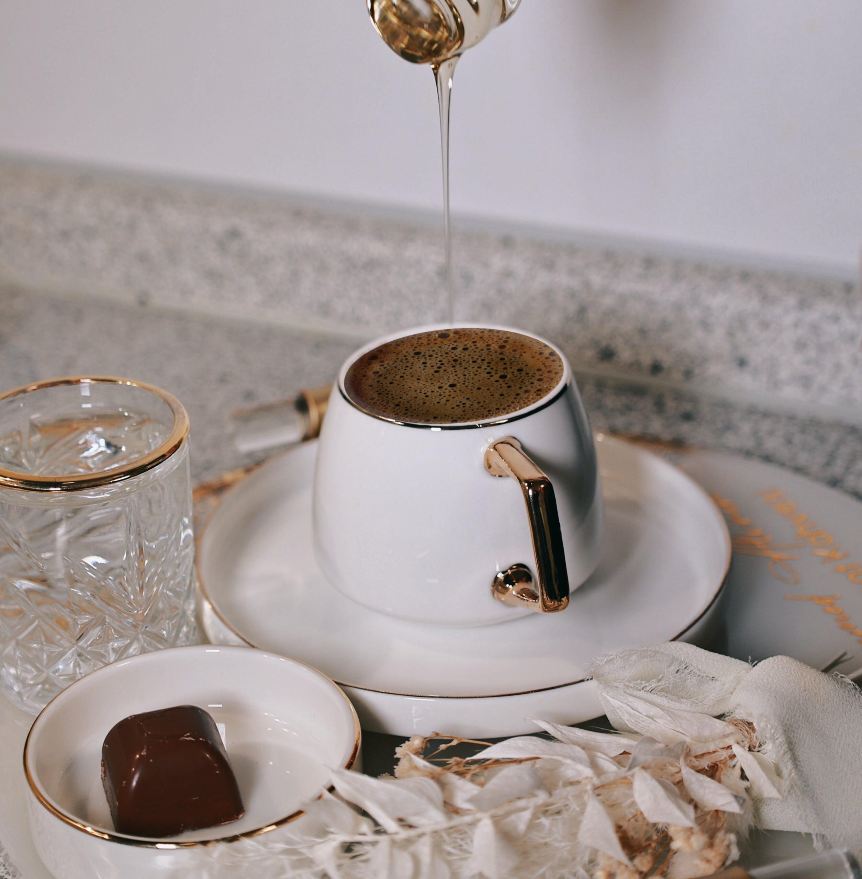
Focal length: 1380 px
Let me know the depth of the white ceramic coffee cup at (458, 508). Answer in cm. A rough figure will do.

I'd estimate 31 centimeters.

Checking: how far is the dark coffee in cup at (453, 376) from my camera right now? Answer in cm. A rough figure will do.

33 centimeters, roughly.

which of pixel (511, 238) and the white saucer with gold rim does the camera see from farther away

Looks like pixel (511, 238).

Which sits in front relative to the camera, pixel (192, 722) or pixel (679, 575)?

Pixel (192, 722) is nearer the lens.

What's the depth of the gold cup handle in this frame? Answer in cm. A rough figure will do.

It's about 30 centimeters away.

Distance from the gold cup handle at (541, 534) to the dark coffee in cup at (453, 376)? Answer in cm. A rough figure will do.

5 centimeters or so.

